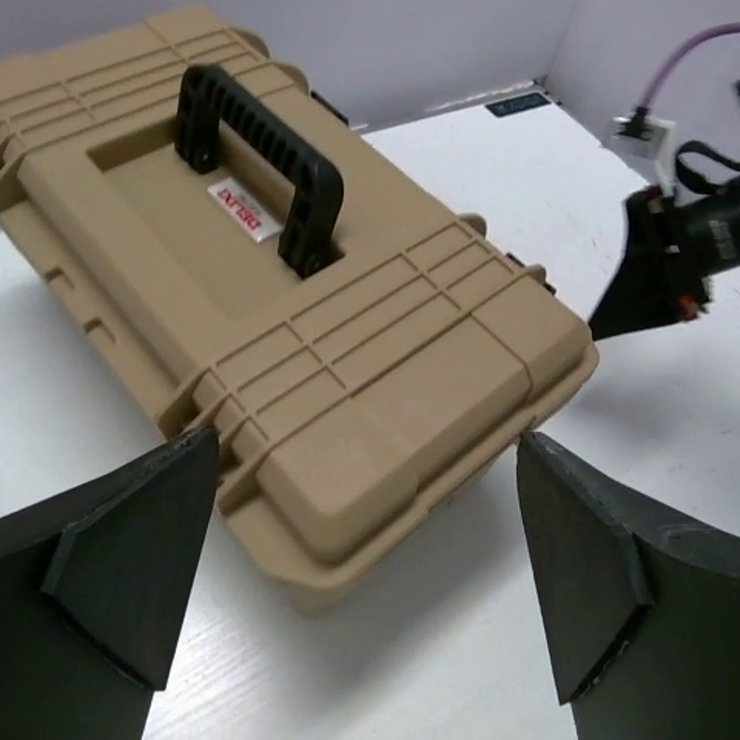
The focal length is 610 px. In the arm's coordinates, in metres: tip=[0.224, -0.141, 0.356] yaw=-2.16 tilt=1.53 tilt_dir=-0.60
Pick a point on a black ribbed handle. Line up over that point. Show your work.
Black ribbed handle: at (210, 96)
Going straight down, the gripper lands at: (298, 689)
Error right in the image ≈ -0.092 m
Error up in the image ≈ 0.289 m
Image right, in the arm's axes = (cos(yaw), sin(yaw)) = (cos(-2.16), sin(-2.16)) = (-0.556, -0.831)
Image up, in the arm's axes = (-sin(yaw), cos(yaw)) = (0.831, -0.556)
Move = error right × image right + error up × image up = -0.092 × (-0.556, -0.831) + 0.289 × (0.831, -0.556) = (0.291, -0.084) m
Target = tip + move = (0.224, -0.141) + (0.291, -0.084) = (0.515, -0.225) m
Length of the move = √(0.291² + (-0.084)²) = 0.303 m
Lined up before the move (within 0.02 m)? 0.303 ≥ 0.02, so no
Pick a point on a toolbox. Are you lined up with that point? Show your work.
Toolbox: at (276, 292)
Going straight down, the gripper lands at: (298, 689)
Error right in the image ≈ -0.038 m
Error up in the image ≈ 0.183 m
Image right, in the arm's axes = (cos(yaw), sin(yaw)) = (cos(-2.16), sin(-2.16)) = (-0.556, -0.831)
Image up, in the arm's axes = (-sin(yaw), cos(yaw)) = (0.831, -0.556)
Move = error right × image right + error up × image up = -0.038 × (-0.556, -0.831) + 0.183 × (0.831, -0.556) = (0.173, -0.070) m
Target = tip + move = (0.224, -0.141) + (0.173, -0.070) = (0.397, -0.211) m
Length of the move = √(0.173² + (-0.070)²) = 0.187 m
Lined up (within 0.02 m)? 0.187 ≥ 0.02, so no
